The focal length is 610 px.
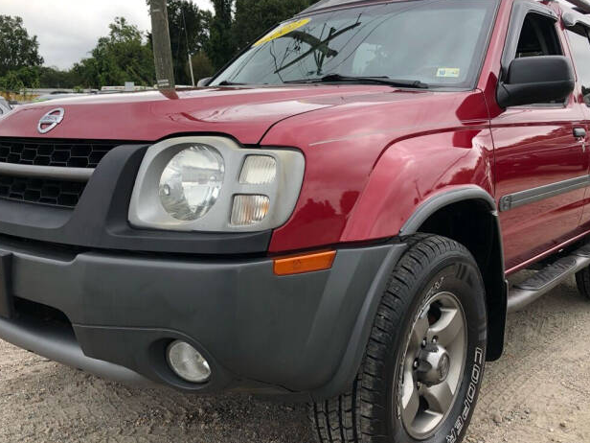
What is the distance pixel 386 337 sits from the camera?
5.96 ft

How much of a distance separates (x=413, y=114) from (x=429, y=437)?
112 centimetres

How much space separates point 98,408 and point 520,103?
2.24 m

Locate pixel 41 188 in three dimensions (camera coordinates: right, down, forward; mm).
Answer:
(-843, -110, 2041)

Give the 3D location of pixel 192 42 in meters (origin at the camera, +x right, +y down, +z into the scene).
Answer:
(-10.19, -17.67, 60.62)

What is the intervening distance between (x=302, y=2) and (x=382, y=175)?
51.1 meters

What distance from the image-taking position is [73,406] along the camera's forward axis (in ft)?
9.01

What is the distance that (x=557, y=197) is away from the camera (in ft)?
10.1

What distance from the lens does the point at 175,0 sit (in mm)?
58270

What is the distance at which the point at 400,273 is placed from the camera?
6.15 ft

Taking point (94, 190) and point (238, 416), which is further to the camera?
point (238, 416)

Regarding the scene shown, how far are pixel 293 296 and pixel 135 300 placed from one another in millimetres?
425

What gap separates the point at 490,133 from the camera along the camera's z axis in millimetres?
2449

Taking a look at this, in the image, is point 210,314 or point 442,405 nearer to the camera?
point 210,314

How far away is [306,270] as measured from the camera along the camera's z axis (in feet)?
5.44

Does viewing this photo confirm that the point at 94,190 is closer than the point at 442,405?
Yes

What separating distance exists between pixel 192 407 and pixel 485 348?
4.18 ft

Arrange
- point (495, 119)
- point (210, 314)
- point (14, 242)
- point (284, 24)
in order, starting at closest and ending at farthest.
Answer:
point (210, 314), point (14, 242), point (495, 119), point (284, 24)

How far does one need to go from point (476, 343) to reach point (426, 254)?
0.58m

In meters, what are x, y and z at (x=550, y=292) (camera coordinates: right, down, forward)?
(1.88, 0.53, 4.54)

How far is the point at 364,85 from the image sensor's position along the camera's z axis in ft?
8.28

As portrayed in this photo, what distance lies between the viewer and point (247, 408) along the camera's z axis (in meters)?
2.73

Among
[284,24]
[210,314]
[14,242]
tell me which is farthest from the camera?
[284,24]
